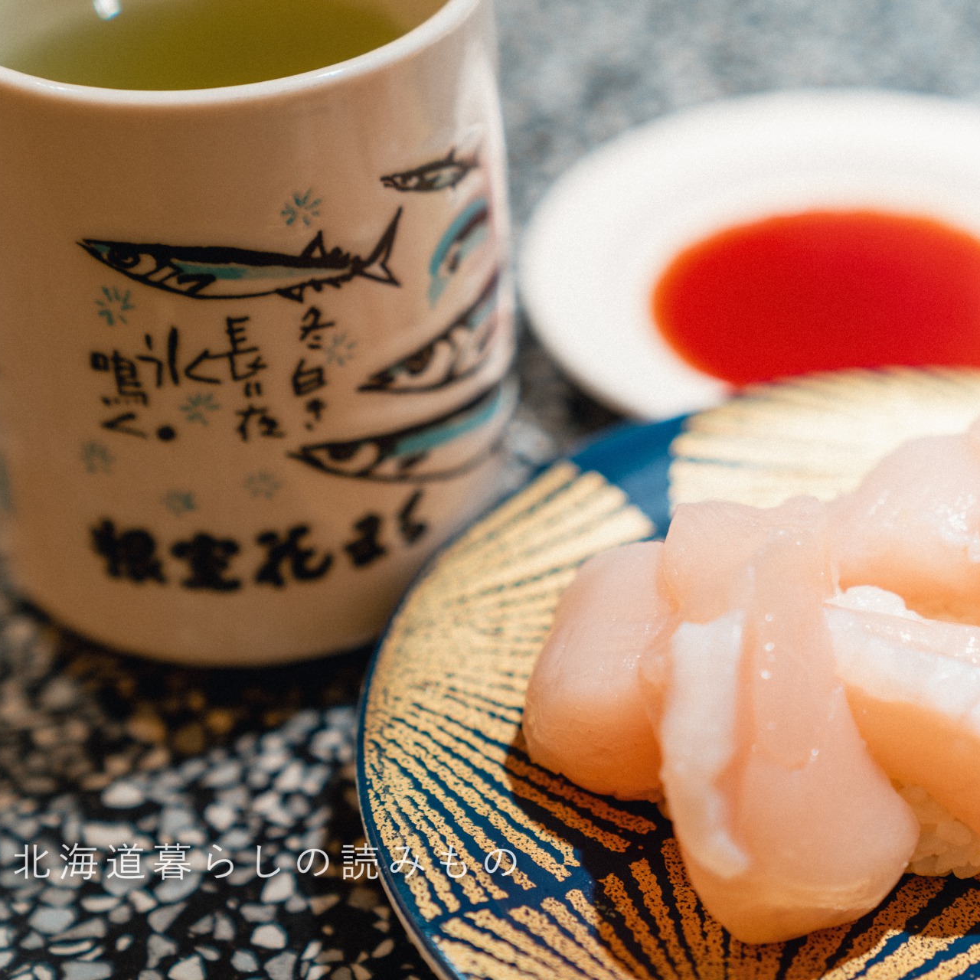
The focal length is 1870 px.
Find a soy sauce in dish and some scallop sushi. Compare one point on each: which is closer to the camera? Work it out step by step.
Soy sauce in dish: pixel (848, 298), depth ≈ 30.0 cm
Scallop sushi: pixel (767, 736), depth ≈ 18.5 cm
Comparison: 18.5 < 30.0
Closer to the camera: scallop sushi
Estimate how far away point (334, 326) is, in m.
0.208
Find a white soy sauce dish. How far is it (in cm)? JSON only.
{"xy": [844, 166], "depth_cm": 32.4}
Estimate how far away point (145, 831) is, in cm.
21.9
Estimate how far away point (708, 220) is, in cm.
31.4
